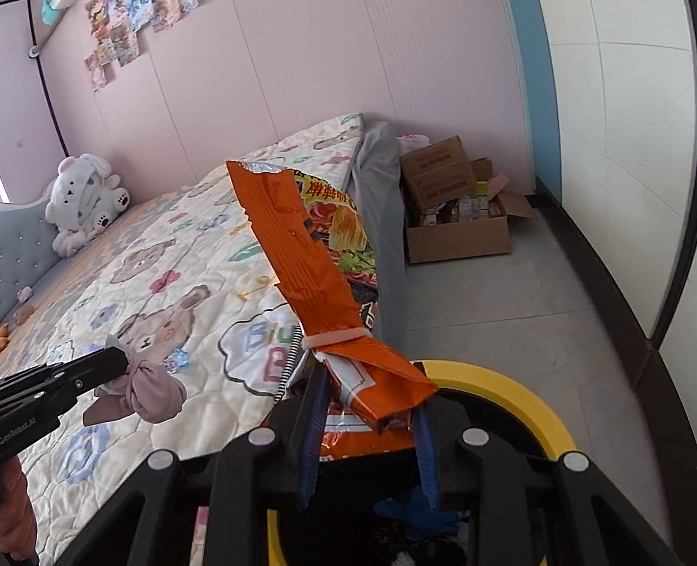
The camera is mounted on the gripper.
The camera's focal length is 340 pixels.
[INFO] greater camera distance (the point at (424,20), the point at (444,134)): the point at (444,134)
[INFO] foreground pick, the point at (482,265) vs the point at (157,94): the point at (482,265)
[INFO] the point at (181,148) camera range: 6 ft
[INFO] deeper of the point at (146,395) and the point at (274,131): the point at (274,131)
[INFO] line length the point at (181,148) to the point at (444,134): 5 ft
